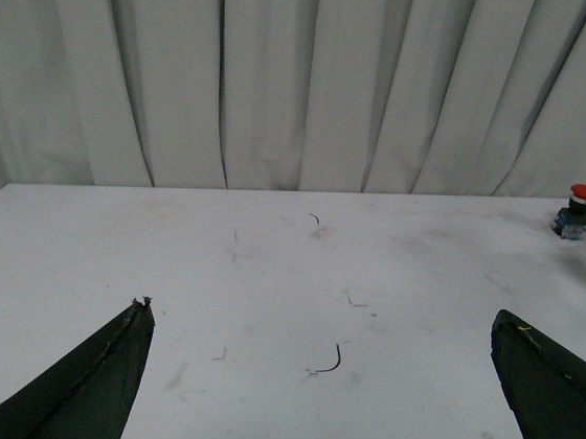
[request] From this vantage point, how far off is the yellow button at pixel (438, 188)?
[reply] I can't tell, because I don't see any yellow button.
[request] Locate the curtain and estimate the distance from the camera (centimetres).
[reply] (278, 66), 57.2 cm
[request] please estimate depth for pixel (198, 375)
[reply] 38.3 cm
[request] How far into the scene is pixel (569, 293), counting from the camera?
[reply] 52.0 cm
